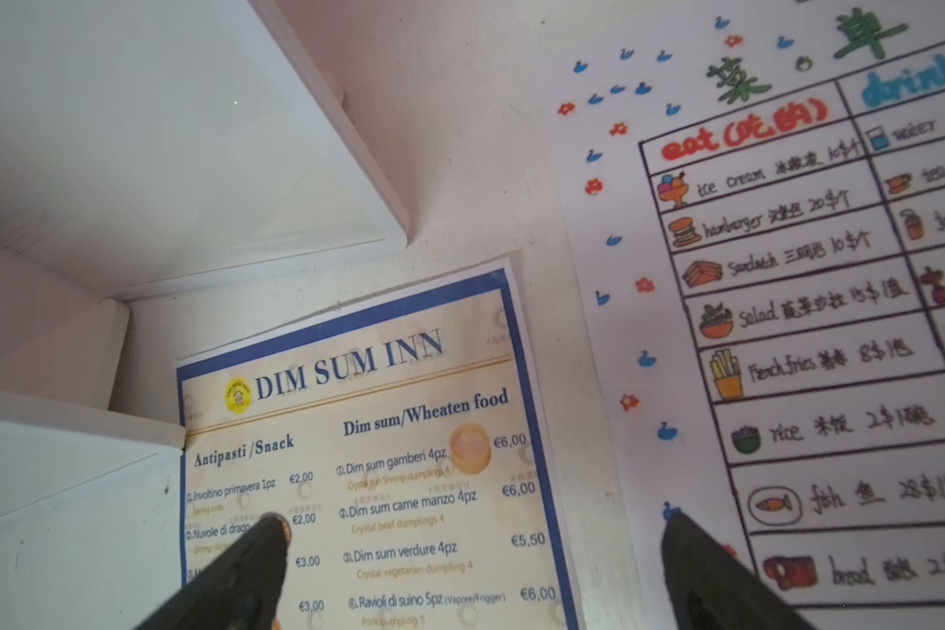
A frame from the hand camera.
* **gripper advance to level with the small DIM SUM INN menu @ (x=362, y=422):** 8.5 centimeters
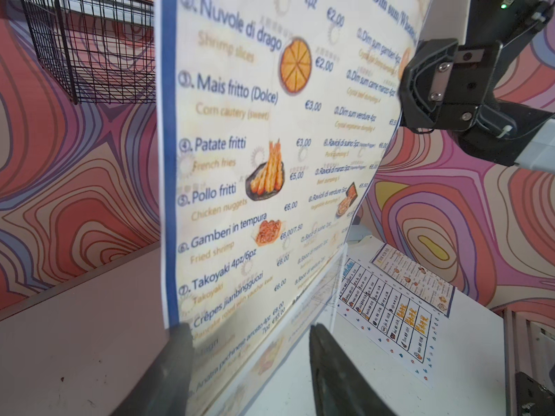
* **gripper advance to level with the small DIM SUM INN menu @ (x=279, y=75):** 4.4 centimeters
